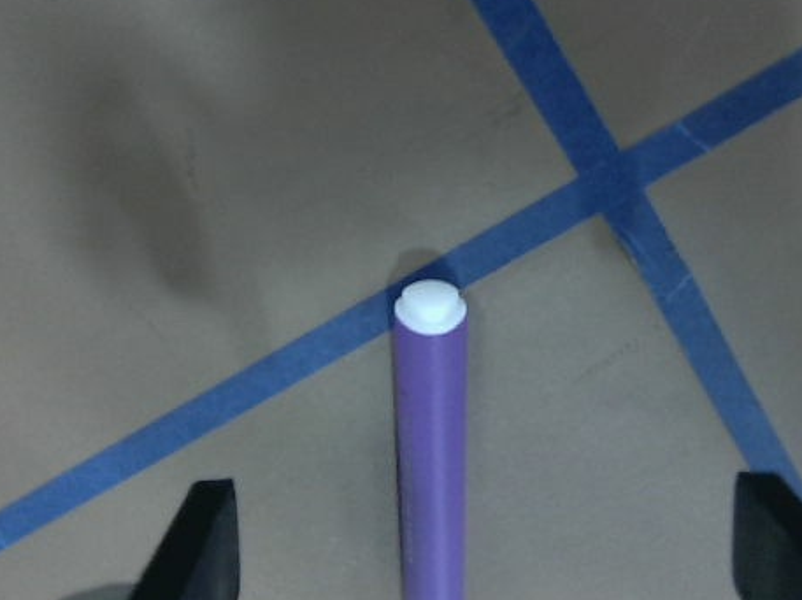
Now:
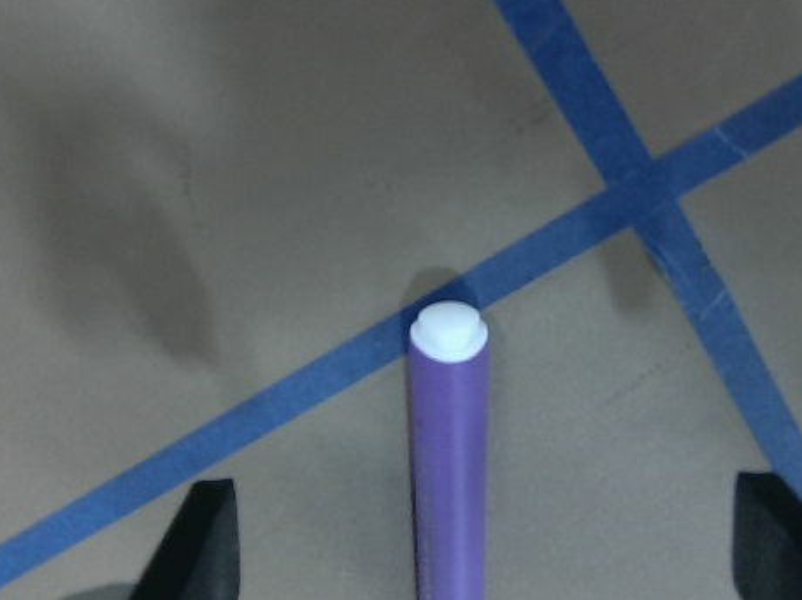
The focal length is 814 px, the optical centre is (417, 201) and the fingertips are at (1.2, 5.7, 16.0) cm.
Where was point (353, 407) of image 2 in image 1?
[342, 378]
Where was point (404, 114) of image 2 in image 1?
[391, 105]
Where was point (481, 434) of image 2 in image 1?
[459, 404]
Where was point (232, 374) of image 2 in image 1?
[232, 344]
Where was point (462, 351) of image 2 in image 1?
[442, 326]
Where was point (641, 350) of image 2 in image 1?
[611, 329]
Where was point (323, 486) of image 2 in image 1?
[314, 453]
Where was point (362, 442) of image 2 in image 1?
[350, 411]
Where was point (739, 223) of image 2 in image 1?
[701, 212]
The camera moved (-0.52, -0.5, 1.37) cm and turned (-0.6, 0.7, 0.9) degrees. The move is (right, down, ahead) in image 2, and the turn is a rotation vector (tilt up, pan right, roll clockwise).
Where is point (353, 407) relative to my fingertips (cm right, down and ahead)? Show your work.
In image 1: (342, 378)
Lens distortion: small
Without the rotation = (342, 378) rotated by (0.6, -0.7, -0.9) degrees = (335, 371)
Disparity in y = 371 - 407 = -36 px
Pixels from centre = 371 - 201 = 170 px
Depth = (focal length × move down - pixels from centre × move ahead) / disparity = (814 × (-0.5) - 170 × 1.37) / (-36) = (-407 - 232.9) / (-36) = -639.9 / (-36) = 17.8 cm
Right of the camera = (x - centre x) × depth / focal length = (353 - 417) × 17.8 / 814 = -1.4 cm
Down from the camera = (y - centre y) × depth / focal length = (407 - 201) × 17.8 / 814 = 4.5 cm
Offset = (right, down, depth) - fingertips = (-1.4, 4.5, 17.8) - (1.2, 5.7, 16.0) = (-2.6, -1.2, 1.8) cm
If I closed now, would that point be between the fingertips? no
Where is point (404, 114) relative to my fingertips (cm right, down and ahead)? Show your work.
In image 1: (391, 105)
Lens distortion: small
Without the rotation = (391, 105) rotated by (0.6, -0.7, -0.9) degrees = (379, 97)
Disparity in x = 379 - 404 = -25 px
Pixels from centre = 379 - 417 = -38 px
Depth = (focal length × move right - pixels from centre × move ahead) / disparity = (814 × (-0.52) - (-38) × 1.37) / (-25) = (-423.28 - (-52.06)) / (-25) = -371.22 / (-25) = 14.8 cm
Right of the camera = (x - centre x) × depth / focal length = (404 - 417) × 14.8 / 814 = -0.2 cm
Down from the camera = (y - centre y) × depth / focal length = (114 - 201) × 14.8 / 814 = -1.6 cm
Offset = (right, down, depth) - fingertips = (-0.2, -1.6, 14.8) - (1.2, 5.7, 16.0) = (-1.4, -7.3, -1.2) cm
If I closed now, would that point be between the fingertips? no
